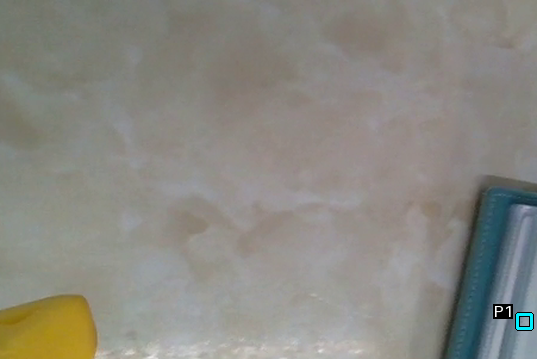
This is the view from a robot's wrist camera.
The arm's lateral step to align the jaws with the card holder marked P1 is 0.088m to the right.
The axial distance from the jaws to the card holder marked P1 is 0.083m.
